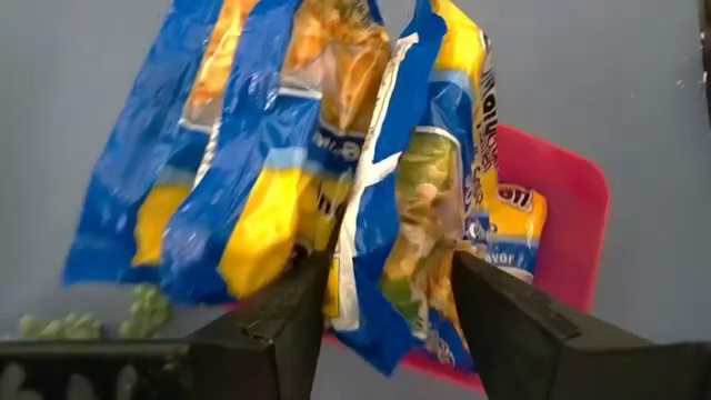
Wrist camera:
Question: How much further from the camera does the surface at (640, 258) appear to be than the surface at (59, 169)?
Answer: Around 56 mm, I think.

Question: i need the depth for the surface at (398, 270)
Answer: That's 92 mm.

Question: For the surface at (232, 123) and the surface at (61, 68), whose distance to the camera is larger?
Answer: The surface at (61, 68) is the more distant one.

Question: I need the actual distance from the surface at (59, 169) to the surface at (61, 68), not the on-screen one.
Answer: They're about 60 mm apart.

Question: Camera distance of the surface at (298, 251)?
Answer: It's roughly 94 mm from the lens.

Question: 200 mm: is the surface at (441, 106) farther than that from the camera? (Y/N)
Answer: N

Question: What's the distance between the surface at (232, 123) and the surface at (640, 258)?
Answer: That's roughly 284 mm.

